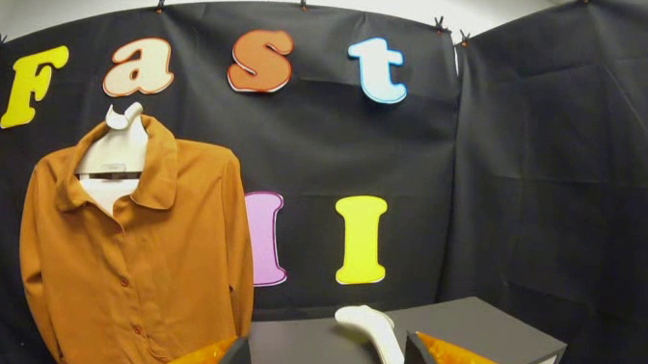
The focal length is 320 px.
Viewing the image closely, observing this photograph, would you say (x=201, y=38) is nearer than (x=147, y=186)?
No

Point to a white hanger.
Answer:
[118, 146]

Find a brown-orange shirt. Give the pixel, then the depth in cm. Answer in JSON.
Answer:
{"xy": [136, 264], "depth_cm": 41.3}

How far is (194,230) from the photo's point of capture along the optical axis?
17.61 inches

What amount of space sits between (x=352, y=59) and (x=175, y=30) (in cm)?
60.4

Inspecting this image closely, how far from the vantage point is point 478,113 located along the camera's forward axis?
3.403ft

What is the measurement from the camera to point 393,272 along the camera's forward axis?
1.00 m

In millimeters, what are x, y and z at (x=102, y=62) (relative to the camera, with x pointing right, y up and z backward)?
(-708, 465, -763)

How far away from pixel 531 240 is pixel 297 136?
0.81 meters

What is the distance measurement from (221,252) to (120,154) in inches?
10.07

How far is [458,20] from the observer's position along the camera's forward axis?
1153 mm

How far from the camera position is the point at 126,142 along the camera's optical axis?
0.45 m

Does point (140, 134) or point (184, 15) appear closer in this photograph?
point (140, 134)

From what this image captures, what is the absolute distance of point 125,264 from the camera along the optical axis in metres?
0.41

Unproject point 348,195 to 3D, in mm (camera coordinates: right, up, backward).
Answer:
(75, -45, -968)

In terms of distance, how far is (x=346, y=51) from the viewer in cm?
98.2

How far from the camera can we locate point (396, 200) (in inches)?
39.79

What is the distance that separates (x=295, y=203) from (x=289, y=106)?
1.120 ft

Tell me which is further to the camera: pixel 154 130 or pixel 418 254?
pixel 418 254
